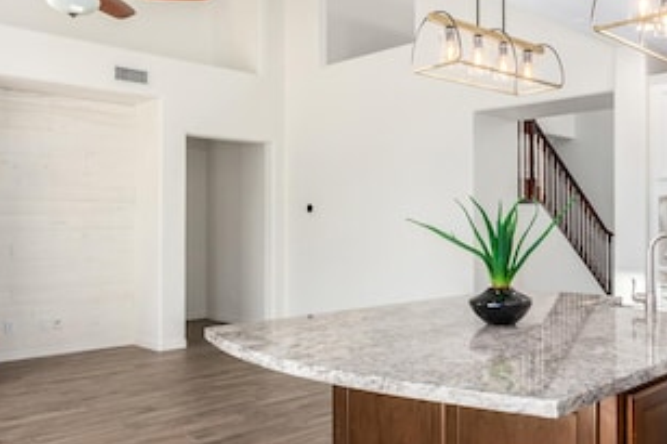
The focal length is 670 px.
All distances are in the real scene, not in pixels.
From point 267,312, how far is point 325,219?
1.39 m

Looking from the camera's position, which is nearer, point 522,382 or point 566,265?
point 522,382

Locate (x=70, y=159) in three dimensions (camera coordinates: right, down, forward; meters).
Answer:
(-2.61, -0.64, 7.26)

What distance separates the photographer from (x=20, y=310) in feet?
23.0

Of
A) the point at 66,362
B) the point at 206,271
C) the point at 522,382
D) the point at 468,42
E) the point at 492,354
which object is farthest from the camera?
the point at 206,271

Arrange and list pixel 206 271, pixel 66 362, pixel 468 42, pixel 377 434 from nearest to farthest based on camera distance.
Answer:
1. pixel 377 434
2. pixel 468 42
3. pixel 66 362
4. pixel 206 271

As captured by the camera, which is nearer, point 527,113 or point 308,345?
point 308,345

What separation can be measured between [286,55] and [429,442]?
257 inches

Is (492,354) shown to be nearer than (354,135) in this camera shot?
Yes

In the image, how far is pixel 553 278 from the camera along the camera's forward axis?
6579 mm

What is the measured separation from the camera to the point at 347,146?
23.9 ft

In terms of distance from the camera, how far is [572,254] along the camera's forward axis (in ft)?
23.0

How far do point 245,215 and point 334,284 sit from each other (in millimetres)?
1749

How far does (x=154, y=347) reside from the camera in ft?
24.0

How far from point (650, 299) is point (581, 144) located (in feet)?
20.5

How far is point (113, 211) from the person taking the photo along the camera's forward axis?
7.57m

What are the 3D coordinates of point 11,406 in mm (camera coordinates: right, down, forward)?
(-2273, 1326, 5250)

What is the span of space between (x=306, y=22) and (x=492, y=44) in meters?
4.35

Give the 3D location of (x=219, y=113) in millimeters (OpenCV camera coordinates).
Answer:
(-1204, -1193, 7638)

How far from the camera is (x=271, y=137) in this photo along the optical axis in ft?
26.5

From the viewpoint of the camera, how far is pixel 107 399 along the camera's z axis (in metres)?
5.34

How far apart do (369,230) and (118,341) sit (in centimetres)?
296

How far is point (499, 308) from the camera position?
2.55 metres
